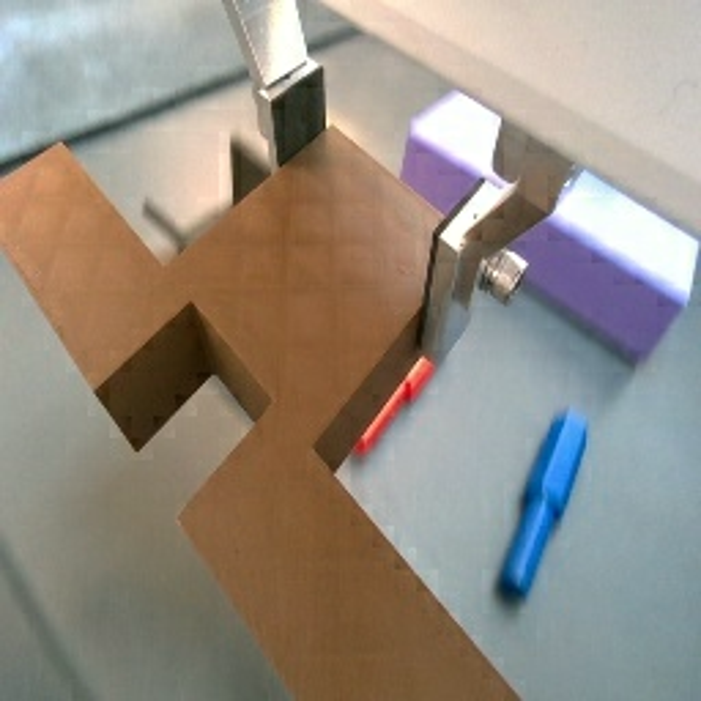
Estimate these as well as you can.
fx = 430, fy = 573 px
depth at pixel (116, 305)	12.3 cm
pixel (535, 253)/pixel (371, 373) closer to camera	pixel (371, 373)
pixel (683, 436)-pixel (171, 464) closer to camera	pixel (171, 464)
